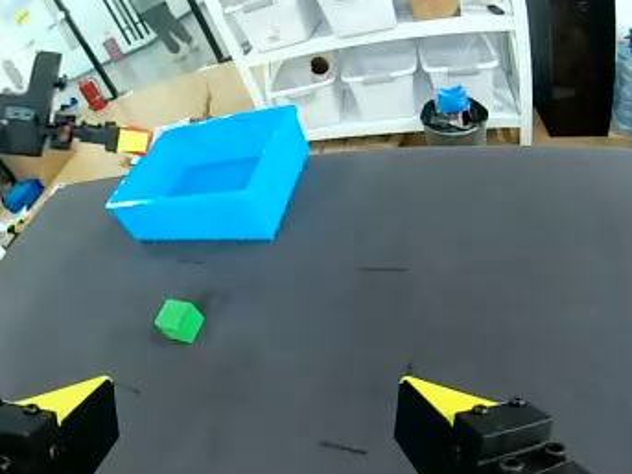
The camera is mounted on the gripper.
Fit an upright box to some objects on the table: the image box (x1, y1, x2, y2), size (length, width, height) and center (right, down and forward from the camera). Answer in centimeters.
green cube: [155, 299, 205, 343], [3.4, 3.4, 2.7], [-12.8, 8.5, 35.1] cm

